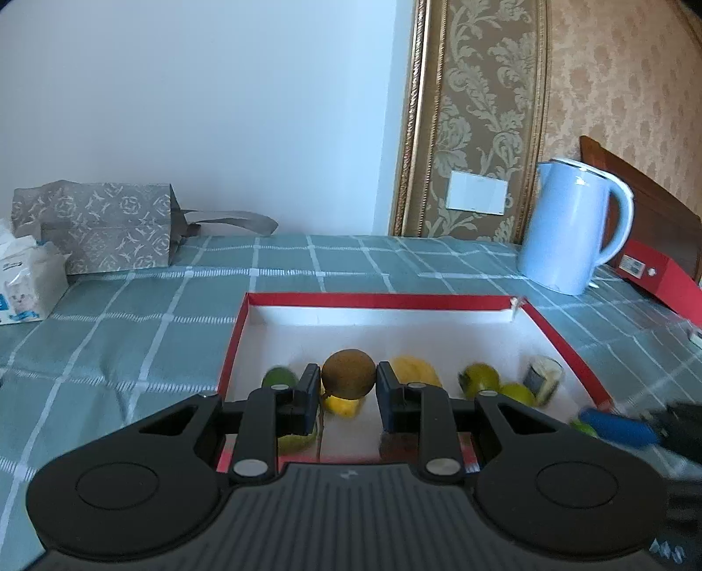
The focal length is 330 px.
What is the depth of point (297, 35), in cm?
55.1
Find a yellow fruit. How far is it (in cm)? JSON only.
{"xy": [410, 369], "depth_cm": 24.0}
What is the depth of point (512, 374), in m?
0.289
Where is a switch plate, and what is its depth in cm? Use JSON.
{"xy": [474, 193], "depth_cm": 72.3}
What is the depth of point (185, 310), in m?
0.335
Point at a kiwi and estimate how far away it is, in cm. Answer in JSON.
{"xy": [349, 369], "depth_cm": 14.6}
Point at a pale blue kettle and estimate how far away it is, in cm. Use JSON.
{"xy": [561, 254], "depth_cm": 48.8}
